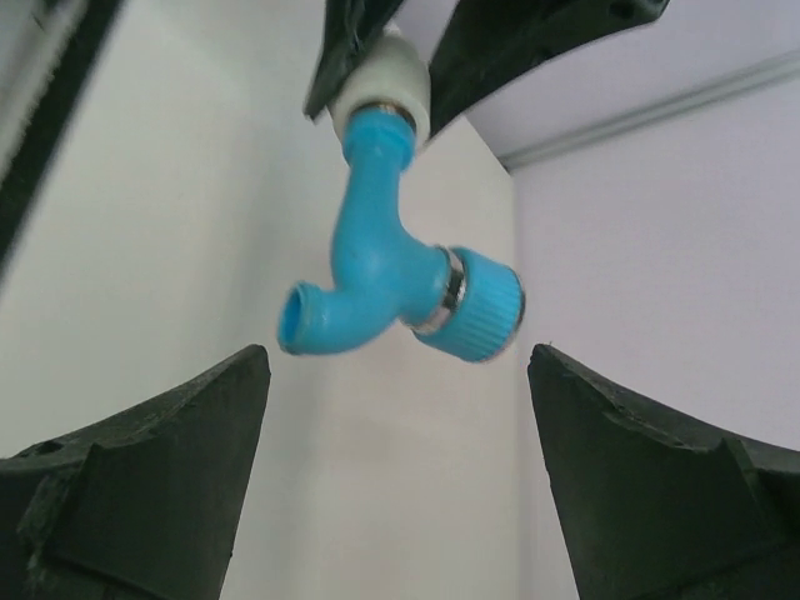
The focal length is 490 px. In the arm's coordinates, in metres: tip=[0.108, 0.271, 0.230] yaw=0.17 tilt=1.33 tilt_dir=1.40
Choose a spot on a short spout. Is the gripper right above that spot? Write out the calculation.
Short spout: at (306, 330)
Going straight down, the gripper lands at: (75, 391)
Gap right in the picture ~ -0.027 m (measured parallel to the ground, though from here the point appears right of the landing spot)
Gap up in the picture ~ 0.004 m
Picture right, in the arm's axes = (cos(yaw), sin(yaw)) = (cos(0.17), sin(0.17)) = (0.986, 0.169)
Picture up, in the arm's axes = (-sin(yaw), cos(yaw)) = (-0.169, 0.986)
Move = gap right * picture right + gap up * picture up = -0.027 * (0.986, 0.169) + 0.004 * (-0.169, 0.986) = (-0.027, -0.001) m
New position = tip + move = (0.108, 0.271) + (-0.027, -0.001) = (0.081, 0.270) m
Length of the move = sqrt((-0.027)**2 + (-0.001)**2) = 0.027 m
Lined up (within 0.02 m)? 0.027 >= 0.02, so no
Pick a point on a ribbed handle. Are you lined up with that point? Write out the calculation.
Ribbed handle: at (481, 304)
Going straight down, the gripper lands at: (75, 391)
Gap right in the picture ~ 0.028 m
Gap up in the picture ~ 0.019 m
Picture right, in the arm's axes = (cos(yaw), sin(yaw)) = (cos(0.17), sin(0.17)) = (0.986, 0.169)
Picture up, in the arm's axes = (-sin(yaw), cos(yaw)) = (-0.169, 0.986)
Move = gap right * picture right + gap up * picture up = 0.028 * (0.986, 0.169) + 0.019 * (-0.169, 0.986) = (0.024, 0.023) m
New position = tip + move = (0.108, 0.271) + (0.024, 0.023) = (0.132, 0.294) m
Length of the move = sqrt(0.024**2 + 0.023**2) = 0.033 m
Lined up (within 0.02 m)? 0.033 >= 0.02, so no
